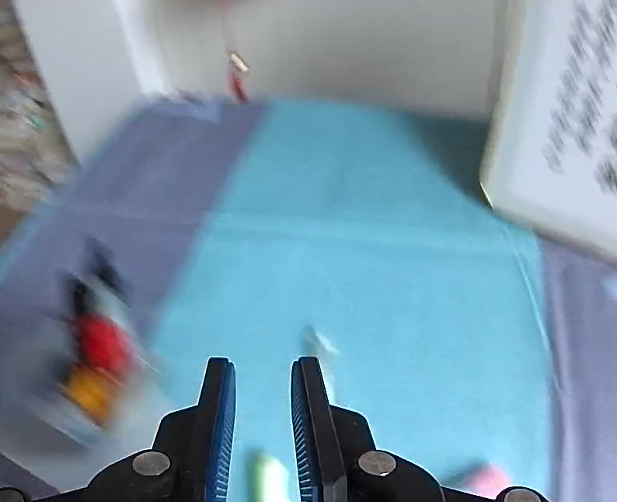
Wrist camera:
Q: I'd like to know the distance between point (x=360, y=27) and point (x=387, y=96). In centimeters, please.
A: 11.4
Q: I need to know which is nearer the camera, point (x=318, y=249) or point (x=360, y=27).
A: point (x=318, y=249)
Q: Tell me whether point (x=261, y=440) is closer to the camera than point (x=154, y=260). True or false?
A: true
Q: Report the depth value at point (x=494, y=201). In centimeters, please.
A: 34.8
